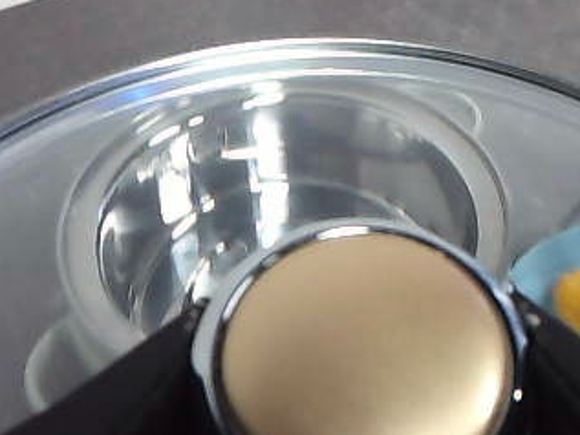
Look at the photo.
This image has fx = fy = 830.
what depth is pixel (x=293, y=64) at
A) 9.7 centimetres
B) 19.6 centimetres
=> B)
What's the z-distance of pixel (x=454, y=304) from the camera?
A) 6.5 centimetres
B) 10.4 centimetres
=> B)
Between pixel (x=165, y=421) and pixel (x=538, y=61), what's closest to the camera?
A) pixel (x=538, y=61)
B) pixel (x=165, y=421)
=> B)
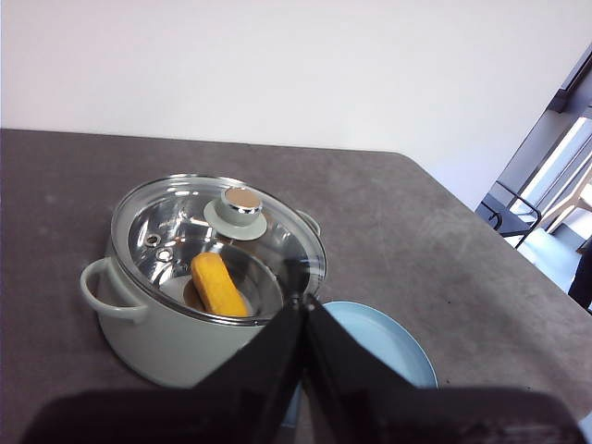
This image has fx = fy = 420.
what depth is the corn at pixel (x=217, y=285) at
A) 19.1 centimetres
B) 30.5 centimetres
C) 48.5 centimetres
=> C)
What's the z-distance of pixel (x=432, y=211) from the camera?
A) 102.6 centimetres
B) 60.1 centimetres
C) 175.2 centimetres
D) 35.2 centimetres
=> A)
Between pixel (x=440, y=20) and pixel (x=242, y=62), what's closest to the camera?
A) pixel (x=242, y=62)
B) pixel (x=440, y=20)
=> A)
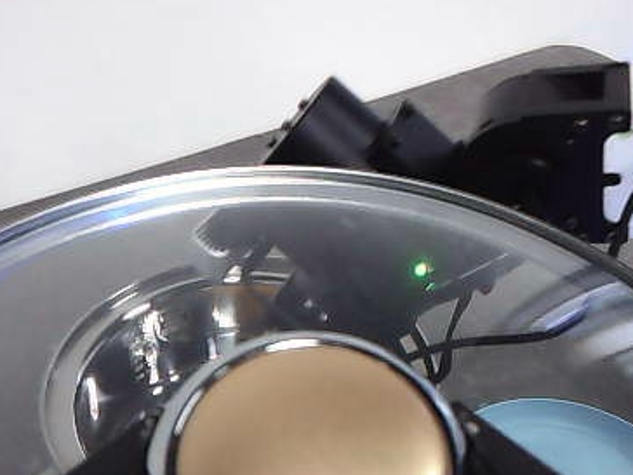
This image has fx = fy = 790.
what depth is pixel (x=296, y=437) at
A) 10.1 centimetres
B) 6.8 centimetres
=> A)
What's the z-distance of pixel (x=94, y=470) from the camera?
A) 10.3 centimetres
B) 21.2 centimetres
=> A)
